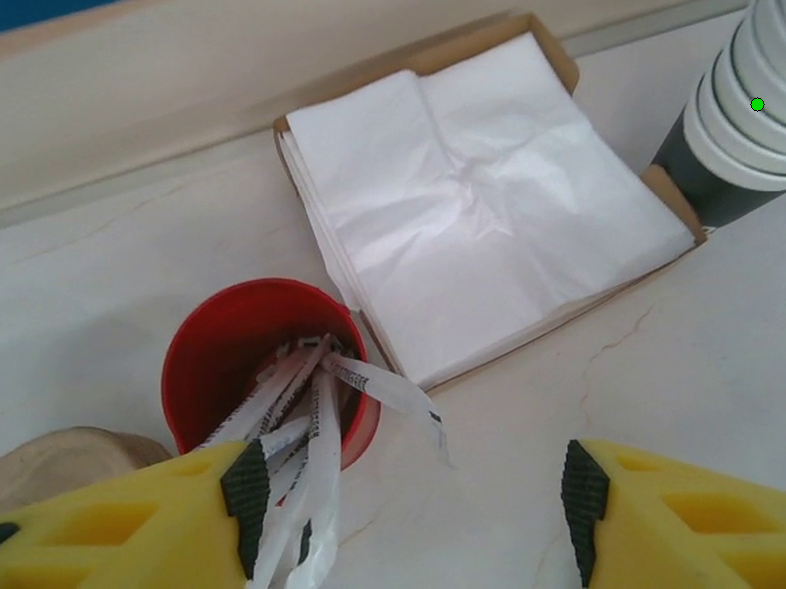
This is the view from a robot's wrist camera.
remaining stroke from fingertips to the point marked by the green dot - 185 mm.
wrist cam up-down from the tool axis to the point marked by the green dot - 40 mm up.
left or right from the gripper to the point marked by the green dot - Right.
